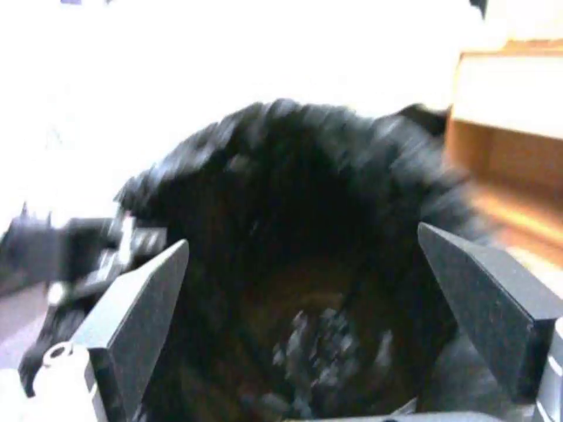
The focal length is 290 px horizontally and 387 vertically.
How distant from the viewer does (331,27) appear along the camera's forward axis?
2.413 ft

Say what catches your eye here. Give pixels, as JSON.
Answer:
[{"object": "trash bin", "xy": [293, 234]}]

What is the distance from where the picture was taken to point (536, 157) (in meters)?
0.995

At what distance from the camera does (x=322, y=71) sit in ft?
2.375

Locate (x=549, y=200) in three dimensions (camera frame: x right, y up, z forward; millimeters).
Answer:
(842, 17, 909)

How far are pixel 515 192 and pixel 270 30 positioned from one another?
937 millimetres

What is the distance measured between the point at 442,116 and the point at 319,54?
1.737 feet

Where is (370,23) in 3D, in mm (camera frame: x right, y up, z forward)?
(241, 380, 793)

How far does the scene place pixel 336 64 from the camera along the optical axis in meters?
0.741

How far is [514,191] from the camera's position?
1.002m

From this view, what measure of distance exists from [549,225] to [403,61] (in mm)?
554

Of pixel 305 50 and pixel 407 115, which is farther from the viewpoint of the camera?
pixel 407 115

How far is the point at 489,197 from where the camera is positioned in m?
1.022

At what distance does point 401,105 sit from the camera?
2.836ft

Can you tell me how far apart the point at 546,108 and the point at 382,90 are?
1.329 feet

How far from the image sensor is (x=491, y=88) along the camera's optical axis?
2.721 feet

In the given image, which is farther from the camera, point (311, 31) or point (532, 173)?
point (532, 173)
